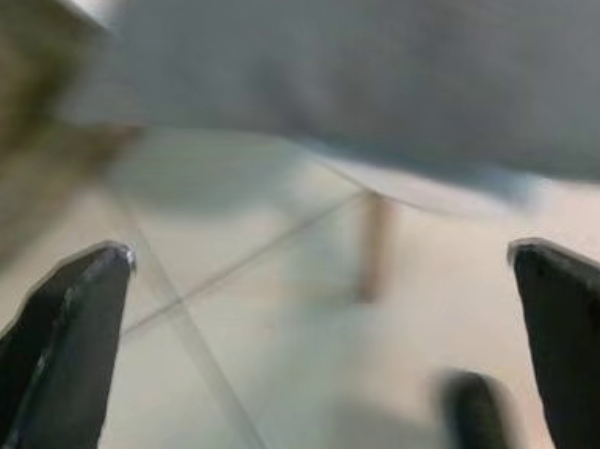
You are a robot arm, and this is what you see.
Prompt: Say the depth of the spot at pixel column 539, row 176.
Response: 0.282 meters

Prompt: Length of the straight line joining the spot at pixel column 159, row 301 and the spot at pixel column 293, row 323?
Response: 0.167 meters

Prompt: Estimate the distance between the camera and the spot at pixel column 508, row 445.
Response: 0.692 meters

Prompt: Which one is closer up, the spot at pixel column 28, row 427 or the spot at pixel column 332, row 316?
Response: The spot at pixel column 28, row 427

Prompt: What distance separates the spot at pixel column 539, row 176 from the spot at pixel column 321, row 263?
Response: 0.497 meters

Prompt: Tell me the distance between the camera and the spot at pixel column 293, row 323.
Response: 0.750 meters

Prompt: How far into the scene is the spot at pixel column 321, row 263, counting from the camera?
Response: 0.768 meters

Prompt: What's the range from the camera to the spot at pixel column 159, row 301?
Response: 0.774 meters

